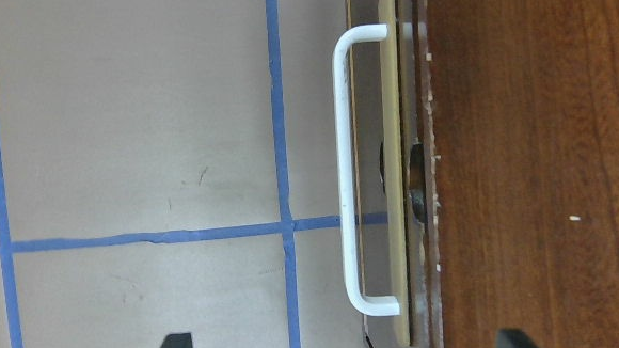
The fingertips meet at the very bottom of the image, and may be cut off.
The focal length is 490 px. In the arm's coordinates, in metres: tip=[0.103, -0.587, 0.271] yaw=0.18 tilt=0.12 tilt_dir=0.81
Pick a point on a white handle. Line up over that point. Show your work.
White handle: pixel (343, 173)
Where the gripper would land: (288, 215)
Gap right in the picture ≈ 0.025 m
Gap up in the picture ≈ 0.046 m
Picture right, in the arm's axes = (cos(yaw), sin(yaw)) = (cos(0.18), sin(0.18)) = (0.984, 0.179)
Picture up, in the arm's axes = (-sin(yaw), cos(yaw)) = (-0.179, 0.984)
Move = gap right * picture right + gap up * picture up = 0.025 * (0.984, 0.179) + 0.046 * (-0.179, 0.984) = (0.016, 0.050) m
Goal = tip + move = (0.103, -0.587) + (0.016, 0.050) = (0.119, -0.537) m
Length of the move = sqrt(0.016^2 + 0.050^2) = 0.052 m
Lined up before moving (within 0.02 m)? 0.052 >= 0.02, so no
